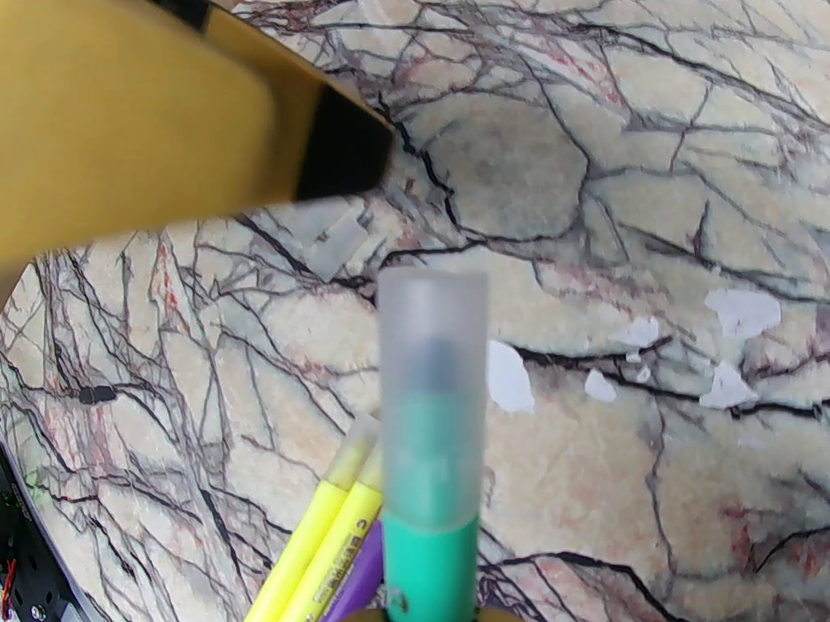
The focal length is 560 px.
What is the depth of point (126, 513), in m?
0.281
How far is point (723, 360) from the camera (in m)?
0.210
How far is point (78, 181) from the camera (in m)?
0.044
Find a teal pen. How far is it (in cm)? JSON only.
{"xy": [433, 313], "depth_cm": 6.8}
